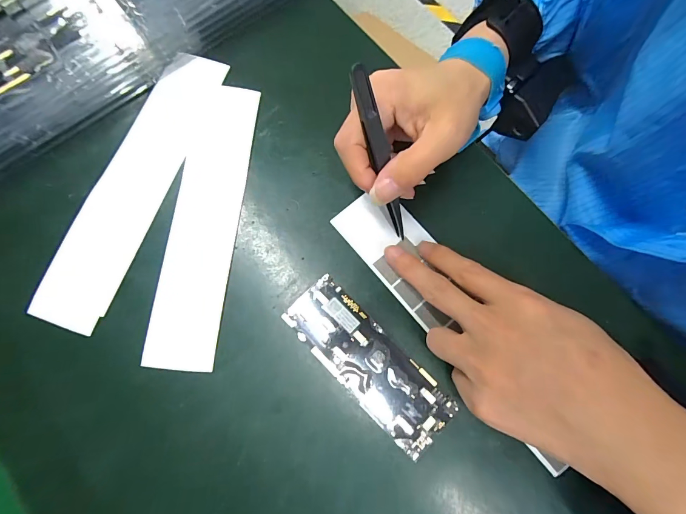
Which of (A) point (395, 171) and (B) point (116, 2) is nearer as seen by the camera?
(A) point (395, 171)

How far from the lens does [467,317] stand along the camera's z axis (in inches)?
7.39

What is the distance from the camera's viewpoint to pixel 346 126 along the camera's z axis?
200 mm

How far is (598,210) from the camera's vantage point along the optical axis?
0.26 metres

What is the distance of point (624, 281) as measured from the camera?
0.24 meters

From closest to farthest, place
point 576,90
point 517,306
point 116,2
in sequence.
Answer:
1. point 517,306
2. point 116,2
3. point 576,90

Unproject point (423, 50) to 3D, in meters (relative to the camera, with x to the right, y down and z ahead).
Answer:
(0.262, -0.676, 1.116)

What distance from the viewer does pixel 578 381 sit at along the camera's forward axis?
16.0 cm

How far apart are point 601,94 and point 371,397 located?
0.28 metres

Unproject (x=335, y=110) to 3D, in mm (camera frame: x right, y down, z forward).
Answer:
(-6, -120, 279)

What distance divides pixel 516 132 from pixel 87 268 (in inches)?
12.97

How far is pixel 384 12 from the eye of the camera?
3.783 ft

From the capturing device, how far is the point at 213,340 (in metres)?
0.23

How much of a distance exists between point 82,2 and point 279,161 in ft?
0.63

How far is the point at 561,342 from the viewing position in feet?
0.54

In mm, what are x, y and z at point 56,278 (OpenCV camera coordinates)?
(-205, 15, 244)

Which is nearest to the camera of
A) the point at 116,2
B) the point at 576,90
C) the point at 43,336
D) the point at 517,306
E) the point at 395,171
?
the point at 517,306

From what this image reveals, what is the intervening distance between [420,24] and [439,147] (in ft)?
3.92

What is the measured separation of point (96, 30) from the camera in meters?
0.26

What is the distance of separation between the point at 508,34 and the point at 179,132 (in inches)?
9.91

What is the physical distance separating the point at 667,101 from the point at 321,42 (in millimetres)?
240

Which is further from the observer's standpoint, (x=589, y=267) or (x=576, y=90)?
(x=576, y=90)

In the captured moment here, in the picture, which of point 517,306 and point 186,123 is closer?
point 517,306
